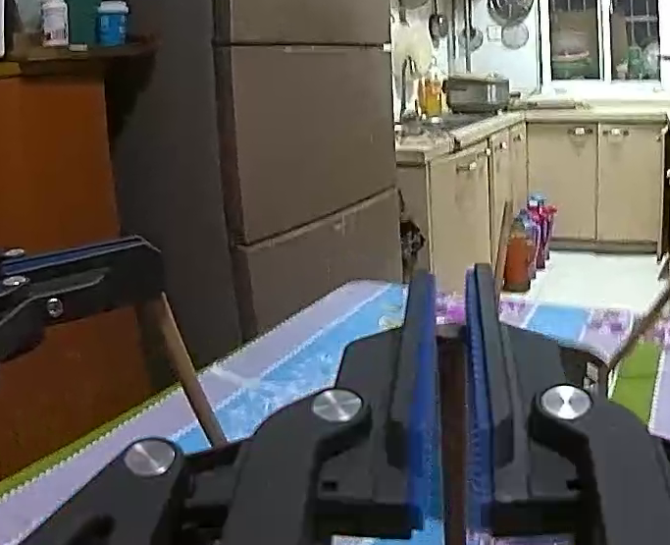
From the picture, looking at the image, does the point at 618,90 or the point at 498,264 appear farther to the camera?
the point at 618,90

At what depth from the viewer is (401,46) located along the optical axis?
9.107 feet

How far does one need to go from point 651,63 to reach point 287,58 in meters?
2.876

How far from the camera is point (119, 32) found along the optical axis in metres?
0.982

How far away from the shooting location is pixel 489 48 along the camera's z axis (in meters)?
3.324

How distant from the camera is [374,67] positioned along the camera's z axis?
1.324 m

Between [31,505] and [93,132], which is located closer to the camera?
[31,505]

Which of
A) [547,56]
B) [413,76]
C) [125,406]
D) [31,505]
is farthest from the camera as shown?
[547,56]

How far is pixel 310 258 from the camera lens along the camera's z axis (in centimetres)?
121.4

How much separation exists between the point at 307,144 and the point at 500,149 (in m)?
1.654

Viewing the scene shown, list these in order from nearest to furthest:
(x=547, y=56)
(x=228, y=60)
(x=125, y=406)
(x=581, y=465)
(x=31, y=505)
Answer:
(x=581, y=465)
(x=31, y=505)
(x=228, y=60)
(x=125, y=406)
(x=547, y=56)

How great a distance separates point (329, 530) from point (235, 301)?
41.61 inches

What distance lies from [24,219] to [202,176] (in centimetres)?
34.0

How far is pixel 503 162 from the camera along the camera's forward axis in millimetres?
2625

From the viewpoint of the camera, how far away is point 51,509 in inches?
18.01

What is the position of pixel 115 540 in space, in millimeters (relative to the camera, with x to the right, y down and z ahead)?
(-27, 33, 65)

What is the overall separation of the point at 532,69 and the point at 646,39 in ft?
2.407

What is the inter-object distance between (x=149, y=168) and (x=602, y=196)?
8.211ft

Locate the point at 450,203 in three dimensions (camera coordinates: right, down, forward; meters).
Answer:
(0.401, -0.237, 2.058)

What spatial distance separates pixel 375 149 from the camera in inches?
53.78

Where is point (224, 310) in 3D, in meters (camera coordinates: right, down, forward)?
(-0.212, 0.077, 1.142)

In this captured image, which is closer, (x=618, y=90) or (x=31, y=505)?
(x=31, y=505)

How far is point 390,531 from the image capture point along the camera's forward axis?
2.95 inches
